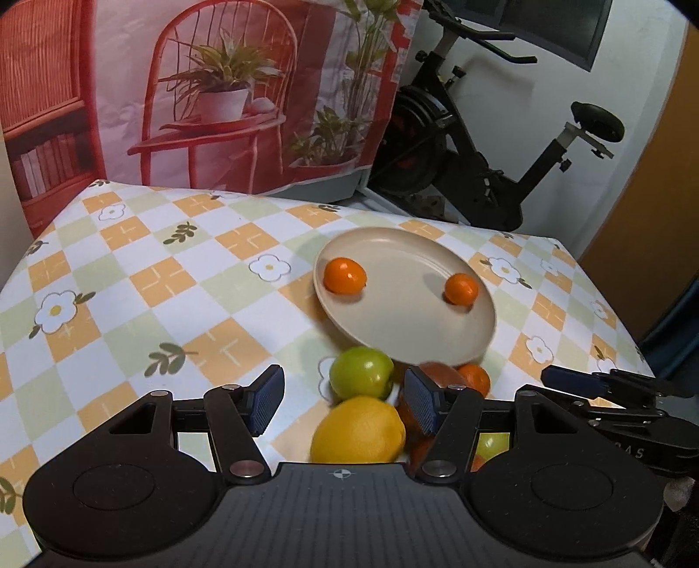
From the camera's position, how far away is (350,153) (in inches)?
44.77

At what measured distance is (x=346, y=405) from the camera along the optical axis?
197 millimetres

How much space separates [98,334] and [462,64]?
5.296 ft

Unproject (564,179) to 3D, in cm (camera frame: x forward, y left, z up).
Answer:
(109.8, -94.8, 49.5)

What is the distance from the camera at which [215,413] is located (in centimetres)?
8.3

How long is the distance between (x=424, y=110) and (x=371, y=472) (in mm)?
1331

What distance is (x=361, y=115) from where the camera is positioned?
1043mm

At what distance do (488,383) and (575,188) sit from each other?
51.44 inches

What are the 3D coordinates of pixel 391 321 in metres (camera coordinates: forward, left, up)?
(0.313, -0.047, -0.025)

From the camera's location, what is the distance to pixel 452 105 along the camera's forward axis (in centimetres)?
105.1

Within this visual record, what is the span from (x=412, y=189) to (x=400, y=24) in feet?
2.339

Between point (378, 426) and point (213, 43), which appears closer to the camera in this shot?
point (378, 426)

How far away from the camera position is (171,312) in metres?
0.269

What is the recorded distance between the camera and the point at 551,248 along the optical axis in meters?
0.538

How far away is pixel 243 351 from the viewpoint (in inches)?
10.25

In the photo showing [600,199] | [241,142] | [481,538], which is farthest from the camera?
[600,199]

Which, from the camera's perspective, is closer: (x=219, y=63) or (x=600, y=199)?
(x=219, y=63)

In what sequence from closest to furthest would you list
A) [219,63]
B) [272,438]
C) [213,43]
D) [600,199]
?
[272,438] → [213,43] → [219,63] → [600,199]

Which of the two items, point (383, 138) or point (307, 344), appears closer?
point (307, 344)

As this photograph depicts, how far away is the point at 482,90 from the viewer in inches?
45.27

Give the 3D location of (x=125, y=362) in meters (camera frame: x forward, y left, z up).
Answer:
(0.222, 0.178, -0.055)

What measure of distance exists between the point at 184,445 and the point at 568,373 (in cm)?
29.1

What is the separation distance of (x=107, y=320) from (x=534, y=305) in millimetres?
496
